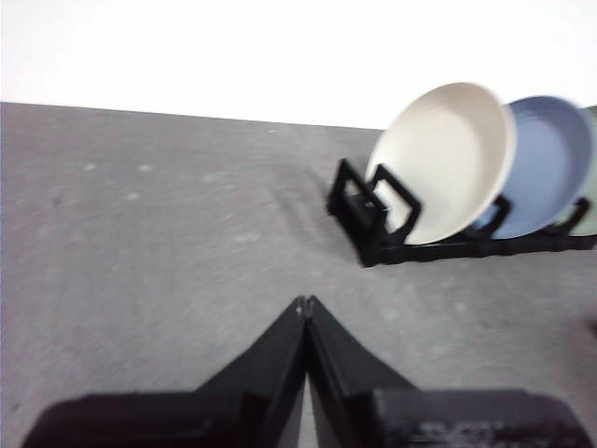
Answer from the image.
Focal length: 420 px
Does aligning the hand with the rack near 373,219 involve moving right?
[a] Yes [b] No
a
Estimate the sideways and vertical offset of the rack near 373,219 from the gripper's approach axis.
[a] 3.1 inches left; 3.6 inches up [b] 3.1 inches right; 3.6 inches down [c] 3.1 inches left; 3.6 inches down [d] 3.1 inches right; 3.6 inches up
b
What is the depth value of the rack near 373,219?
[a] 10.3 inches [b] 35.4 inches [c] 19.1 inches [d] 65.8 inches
c
